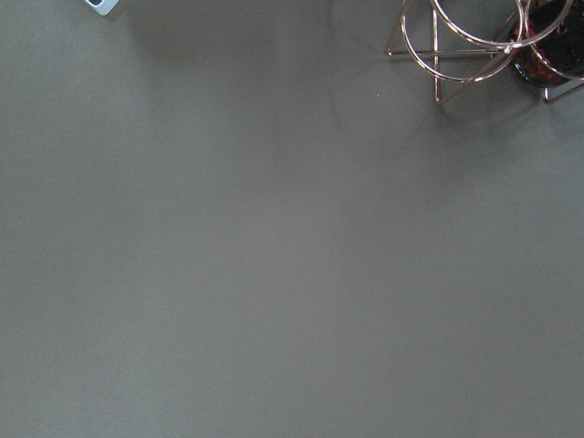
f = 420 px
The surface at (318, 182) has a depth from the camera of 353 millimeters.
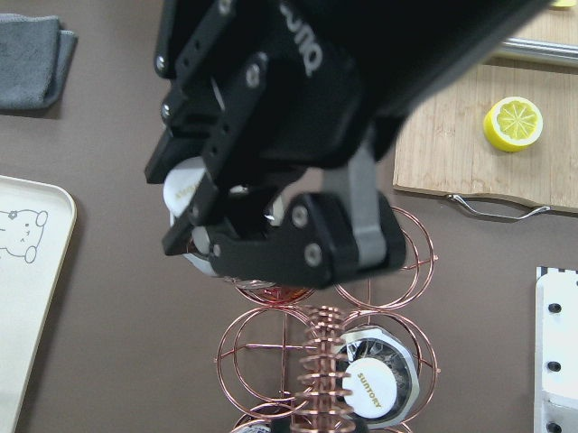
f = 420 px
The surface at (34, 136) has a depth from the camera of 495 millimeters.
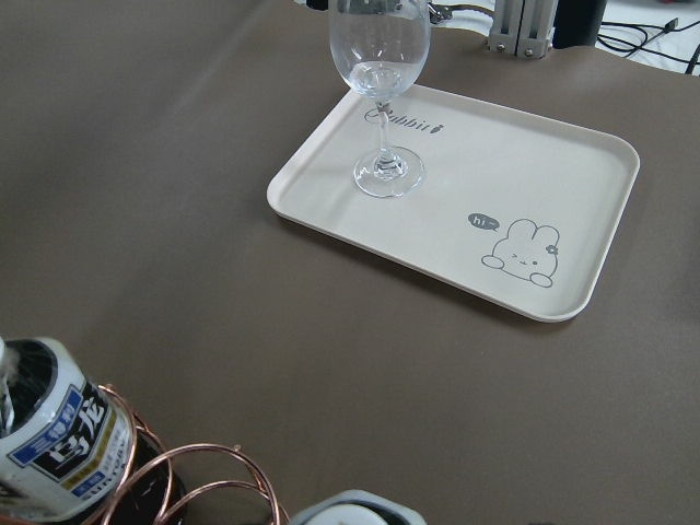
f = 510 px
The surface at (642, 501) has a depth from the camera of 320 millimeters.
